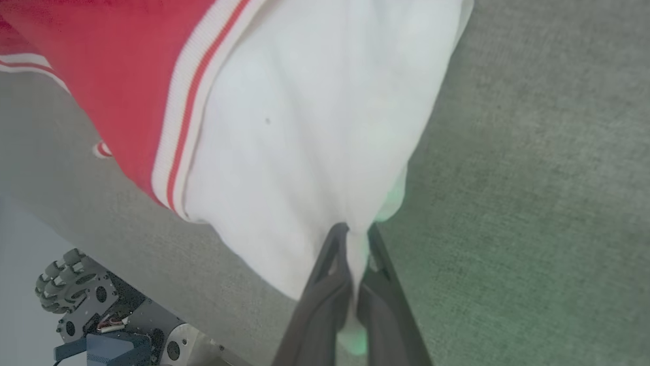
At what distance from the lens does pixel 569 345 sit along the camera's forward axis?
11.0cm

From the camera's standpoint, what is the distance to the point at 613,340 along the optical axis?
104 millimetres

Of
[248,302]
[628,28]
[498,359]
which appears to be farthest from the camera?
[248,302]

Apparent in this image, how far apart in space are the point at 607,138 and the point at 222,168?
0.141 metres

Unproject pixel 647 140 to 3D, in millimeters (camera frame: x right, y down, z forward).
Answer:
(105, -14, 95)

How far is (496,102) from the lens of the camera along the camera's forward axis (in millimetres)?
112

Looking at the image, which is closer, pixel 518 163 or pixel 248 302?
pixel 518 163

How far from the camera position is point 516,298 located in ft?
0.381

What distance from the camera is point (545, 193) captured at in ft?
0.356

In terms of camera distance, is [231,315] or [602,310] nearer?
[602,310]

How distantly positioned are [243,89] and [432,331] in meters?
0.123

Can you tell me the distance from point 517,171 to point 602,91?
0.122 feet

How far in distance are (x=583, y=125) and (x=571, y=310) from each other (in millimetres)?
65

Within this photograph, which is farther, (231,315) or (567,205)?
(231,315)

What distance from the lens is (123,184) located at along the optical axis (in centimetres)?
19.6

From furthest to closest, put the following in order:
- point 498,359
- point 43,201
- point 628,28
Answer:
point 43,201 → point 498,359 → point 628,28

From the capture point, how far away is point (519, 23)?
10.7cm

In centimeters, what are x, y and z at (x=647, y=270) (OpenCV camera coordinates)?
(10.7, 2.9, 9.8)

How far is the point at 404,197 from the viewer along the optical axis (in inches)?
5.04

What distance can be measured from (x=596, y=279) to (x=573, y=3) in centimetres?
9.5

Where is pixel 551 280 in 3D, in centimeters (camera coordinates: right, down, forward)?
(8.1, 3.5, 11.0)

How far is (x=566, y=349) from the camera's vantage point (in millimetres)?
110

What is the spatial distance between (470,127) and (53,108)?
0.860 feet
